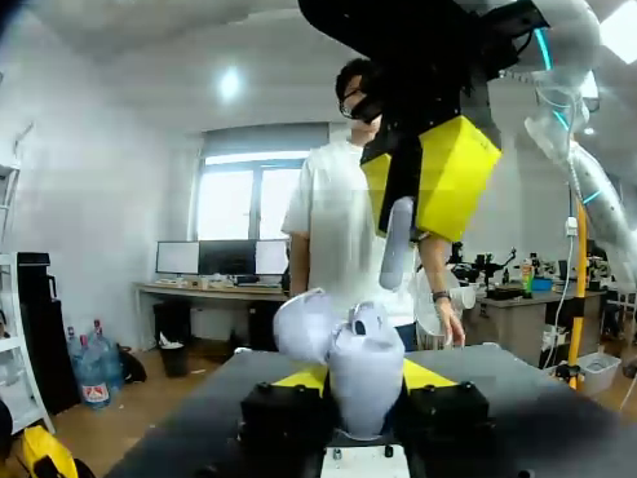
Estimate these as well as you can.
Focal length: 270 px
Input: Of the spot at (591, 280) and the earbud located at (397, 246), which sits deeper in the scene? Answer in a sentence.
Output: Depth comparison of the spot at (591, 280) and the earbud located at (397, 246): the farther is the spot at (591, 280).
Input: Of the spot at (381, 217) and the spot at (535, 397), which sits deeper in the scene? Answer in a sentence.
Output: Depth comparison of the spot at (381, 217) and the spot at (535, 397): the farther is the spot at (535, 397).
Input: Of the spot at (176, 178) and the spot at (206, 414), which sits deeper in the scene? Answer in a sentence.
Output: Depth comparison of the spot at (176, 178) and the spot at (206, 414): the farther is the spot at (176, 178).
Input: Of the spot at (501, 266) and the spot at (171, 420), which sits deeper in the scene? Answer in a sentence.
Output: Depth comparison of the spot at (501, 266) and the spot at (171, 420): the farther is the spot at (501, 266).
